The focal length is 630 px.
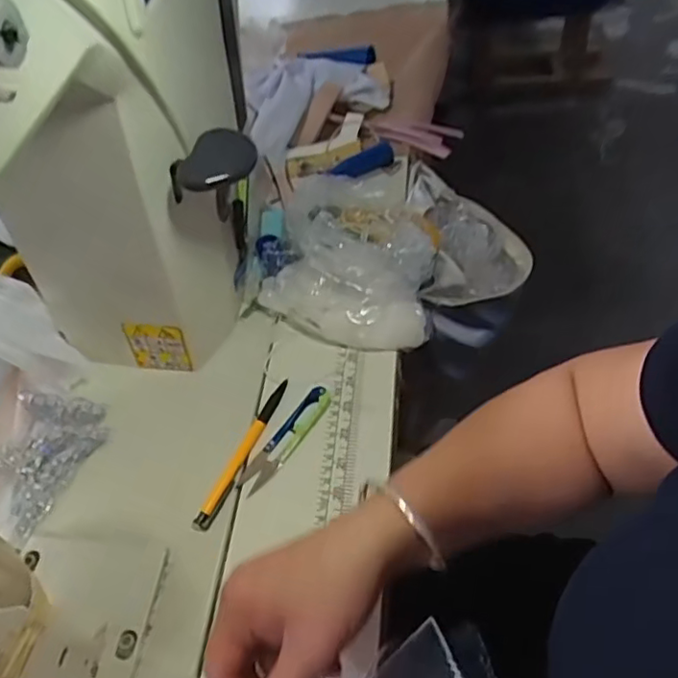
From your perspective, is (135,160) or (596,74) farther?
(596,74)

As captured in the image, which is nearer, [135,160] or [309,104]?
[135,160]

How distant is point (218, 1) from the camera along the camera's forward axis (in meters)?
0.457

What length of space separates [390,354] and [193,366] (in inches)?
6.77

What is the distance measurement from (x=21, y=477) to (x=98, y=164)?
24.1 cm

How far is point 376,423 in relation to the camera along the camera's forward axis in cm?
50.9

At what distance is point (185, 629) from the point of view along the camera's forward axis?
422 mm

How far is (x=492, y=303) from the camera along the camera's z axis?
635mm

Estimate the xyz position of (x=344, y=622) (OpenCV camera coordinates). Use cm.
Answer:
(0.3, 14.1, 31.4)

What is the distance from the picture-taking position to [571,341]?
1790 millimetres

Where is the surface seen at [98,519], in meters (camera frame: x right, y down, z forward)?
(-0.176, 0.132, 0.462)

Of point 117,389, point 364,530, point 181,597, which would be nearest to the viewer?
point 364,530

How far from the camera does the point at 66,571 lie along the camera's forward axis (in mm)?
434

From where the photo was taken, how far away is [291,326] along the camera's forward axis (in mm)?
570

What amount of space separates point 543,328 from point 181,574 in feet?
4.725

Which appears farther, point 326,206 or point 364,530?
point 326,206

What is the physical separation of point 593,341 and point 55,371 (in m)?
1.626

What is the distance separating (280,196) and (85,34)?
40.1 cm

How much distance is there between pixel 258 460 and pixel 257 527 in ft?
0.228

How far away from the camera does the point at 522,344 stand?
165.1cm

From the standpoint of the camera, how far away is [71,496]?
476 mm

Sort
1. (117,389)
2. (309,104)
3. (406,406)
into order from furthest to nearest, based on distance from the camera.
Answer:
(309,104)
(406,406)
(117,389)

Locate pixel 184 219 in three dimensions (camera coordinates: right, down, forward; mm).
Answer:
(-112, -87, 456)
